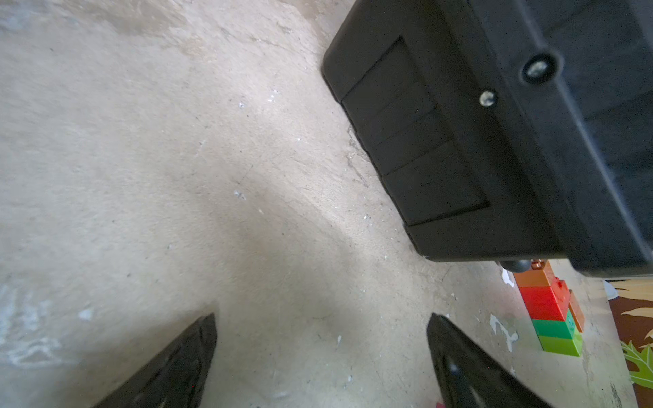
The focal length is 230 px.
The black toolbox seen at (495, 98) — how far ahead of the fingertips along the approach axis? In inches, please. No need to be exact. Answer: roughly 2 inches
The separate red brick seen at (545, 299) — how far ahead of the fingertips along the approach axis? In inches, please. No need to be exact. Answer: roughly 5 inches
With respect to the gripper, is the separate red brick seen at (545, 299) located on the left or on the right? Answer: right
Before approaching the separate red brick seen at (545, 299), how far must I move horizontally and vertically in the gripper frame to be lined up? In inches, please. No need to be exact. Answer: right: 10 inches / down: 5 inches
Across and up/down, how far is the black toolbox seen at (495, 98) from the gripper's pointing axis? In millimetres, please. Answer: right: 81 millimetres / up: 79 millimetres
